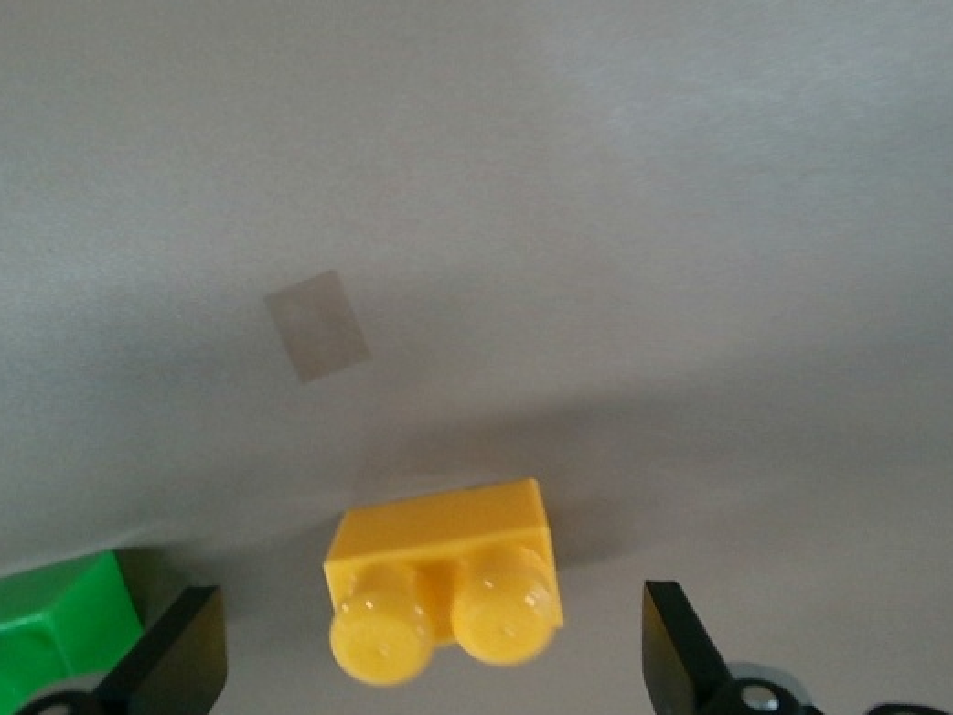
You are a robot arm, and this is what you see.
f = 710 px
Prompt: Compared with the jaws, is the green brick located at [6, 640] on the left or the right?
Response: Confirmed: left.

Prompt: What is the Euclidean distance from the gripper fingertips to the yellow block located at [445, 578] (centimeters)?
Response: The yellow block located at [445, 578] is 3.4 cm away.

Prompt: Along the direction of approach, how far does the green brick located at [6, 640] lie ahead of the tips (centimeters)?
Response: 2.6 cm from the fingertips.

